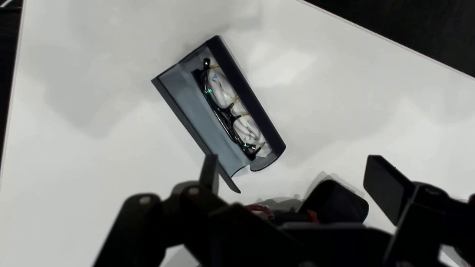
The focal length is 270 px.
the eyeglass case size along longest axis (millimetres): 167
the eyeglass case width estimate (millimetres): 93
